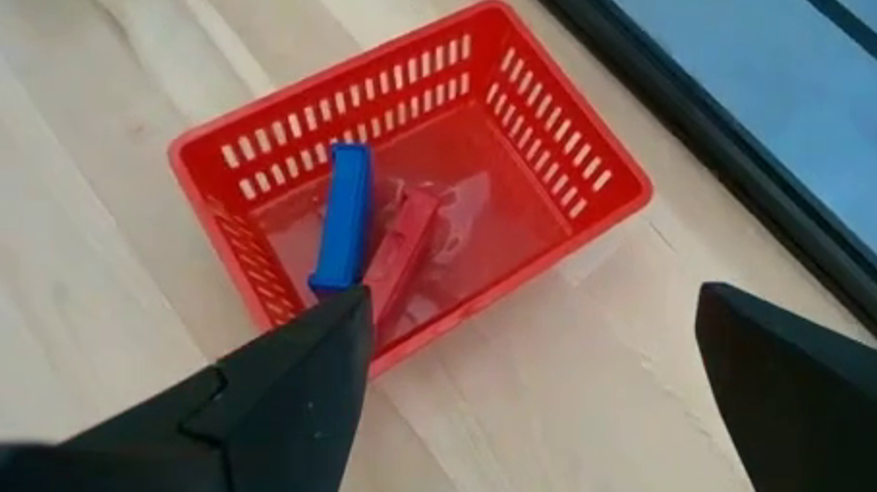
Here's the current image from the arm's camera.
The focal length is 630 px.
find the forward offset of the red basket located at (497, 205) from the fingertips along the gripper's pointing direction
Report lengths in mm. A rough figure will do. Number only. 180
In which direction and by how much should the end effector translate sideways to align with the red basket located at (497, 205)? Report lengths in mm. A rough figure will do. 5 to the left
